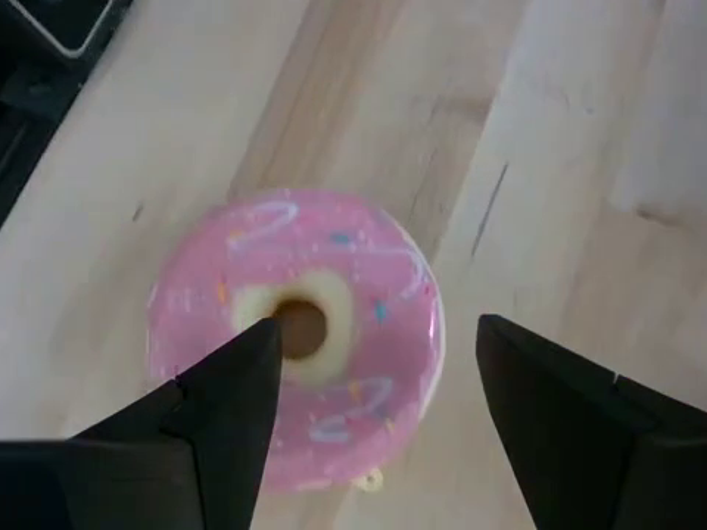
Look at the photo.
tool-frame up/down offset to the pink donut at (x=304, y=243) = 0.016m up.
side offset the pink donut at (x=304, y=243) = 0.022m to the left.
